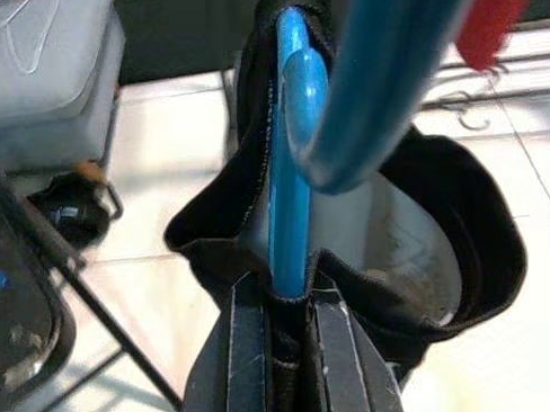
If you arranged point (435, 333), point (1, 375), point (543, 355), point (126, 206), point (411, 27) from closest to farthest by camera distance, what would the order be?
point (411, 27) → point (435, 333) → point (1, 375) → point (543, 355) → point (126, 206)

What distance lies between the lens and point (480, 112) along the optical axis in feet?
3.899

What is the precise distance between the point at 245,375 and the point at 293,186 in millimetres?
33

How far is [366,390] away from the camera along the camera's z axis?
2.75 inches

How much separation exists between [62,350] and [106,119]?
651 mm

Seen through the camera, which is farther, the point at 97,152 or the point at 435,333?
the point at 97,152

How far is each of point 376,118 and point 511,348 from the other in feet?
2.988

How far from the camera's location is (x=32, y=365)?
1.612ft

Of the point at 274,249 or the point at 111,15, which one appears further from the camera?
the point at 111,15

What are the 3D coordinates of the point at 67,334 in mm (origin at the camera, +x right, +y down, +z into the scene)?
(-254, 157, 530)

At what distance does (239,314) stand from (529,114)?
1.287 metres

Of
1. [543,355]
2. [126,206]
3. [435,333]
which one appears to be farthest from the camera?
[126,206]

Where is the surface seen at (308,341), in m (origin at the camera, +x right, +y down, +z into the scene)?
(0.006, 0.024, 0.081)

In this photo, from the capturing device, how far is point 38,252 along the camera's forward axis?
2.031ft

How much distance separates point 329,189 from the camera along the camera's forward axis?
0.075 m

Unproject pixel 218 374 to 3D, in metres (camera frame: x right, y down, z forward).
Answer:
(-0.009, 0.027, 0.071)

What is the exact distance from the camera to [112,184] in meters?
1.133

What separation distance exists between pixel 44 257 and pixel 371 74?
665 millimetres

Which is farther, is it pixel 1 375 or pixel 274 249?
pixel 1 375

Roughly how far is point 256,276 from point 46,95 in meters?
0.881

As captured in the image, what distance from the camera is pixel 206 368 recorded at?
7.3 centimetres

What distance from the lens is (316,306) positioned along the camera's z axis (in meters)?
0.084

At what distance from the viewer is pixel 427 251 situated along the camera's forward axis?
0.170 m
